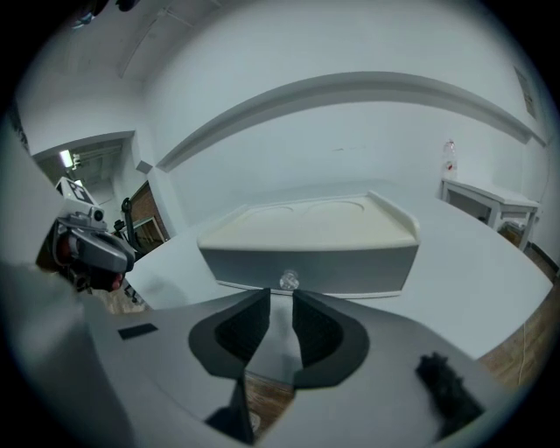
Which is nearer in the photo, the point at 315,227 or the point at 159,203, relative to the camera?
the point at 315,227

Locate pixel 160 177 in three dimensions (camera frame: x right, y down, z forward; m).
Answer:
(-1.775, -0.674, 1.494)

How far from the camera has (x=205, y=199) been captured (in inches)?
58.54

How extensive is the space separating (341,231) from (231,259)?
0.116 metres

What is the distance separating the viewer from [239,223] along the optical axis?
18.8 centimetres

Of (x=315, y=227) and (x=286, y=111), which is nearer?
(x=315, y=227)

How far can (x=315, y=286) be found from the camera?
0.413 feet

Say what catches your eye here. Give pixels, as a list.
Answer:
- drawer (349, 262)
- small clear knob (288, 282)

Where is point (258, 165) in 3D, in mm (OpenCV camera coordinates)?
(-193, -495, 1085)

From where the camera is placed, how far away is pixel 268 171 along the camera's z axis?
1082 millimetres

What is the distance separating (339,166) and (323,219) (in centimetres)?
91.8

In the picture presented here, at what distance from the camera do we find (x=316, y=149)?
88.1 cm

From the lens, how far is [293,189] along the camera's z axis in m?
0.949

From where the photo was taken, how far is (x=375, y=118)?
64.5 centimetres

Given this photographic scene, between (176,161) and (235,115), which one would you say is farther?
(176,161)

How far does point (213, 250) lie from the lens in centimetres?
14.1

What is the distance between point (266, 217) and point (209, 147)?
4.723 ft

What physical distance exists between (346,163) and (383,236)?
960mm
